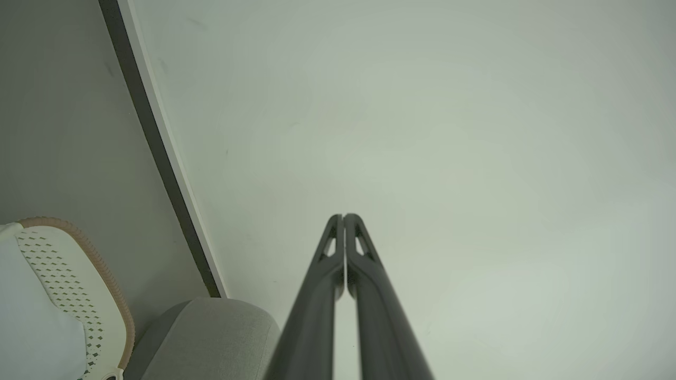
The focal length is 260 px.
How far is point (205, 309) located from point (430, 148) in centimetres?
69.3

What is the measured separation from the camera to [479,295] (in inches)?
36.21

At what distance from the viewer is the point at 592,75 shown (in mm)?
537

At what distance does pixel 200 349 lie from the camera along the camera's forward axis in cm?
54.8

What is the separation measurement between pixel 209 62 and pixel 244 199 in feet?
1.15

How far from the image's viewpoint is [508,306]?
94.8 centimetres

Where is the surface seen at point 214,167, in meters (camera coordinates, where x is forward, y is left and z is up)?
(0.684, 0.331, 0.089)

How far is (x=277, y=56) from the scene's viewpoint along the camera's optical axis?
0.54 m

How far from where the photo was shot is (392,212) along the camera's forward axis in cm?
74.5

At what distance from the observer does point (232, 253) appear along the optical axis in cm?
85.0

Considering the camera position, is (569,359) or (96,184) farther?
(569,359)

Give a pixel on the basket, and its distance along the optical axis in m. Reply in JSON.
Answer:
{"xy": [79, 285], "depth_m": 0.380}

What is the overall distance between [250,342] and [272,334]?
2.44 inches

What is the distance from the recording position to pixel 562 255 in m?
0.80

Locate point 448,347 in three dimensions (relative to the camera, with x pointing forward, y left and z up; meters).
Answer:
(1.112, -0.482, -0.645)

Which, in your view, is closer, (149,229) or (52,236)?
(52,236)

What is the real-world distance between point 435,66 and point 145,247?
0.82 m

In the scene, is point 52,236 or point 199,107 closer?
point 52,236
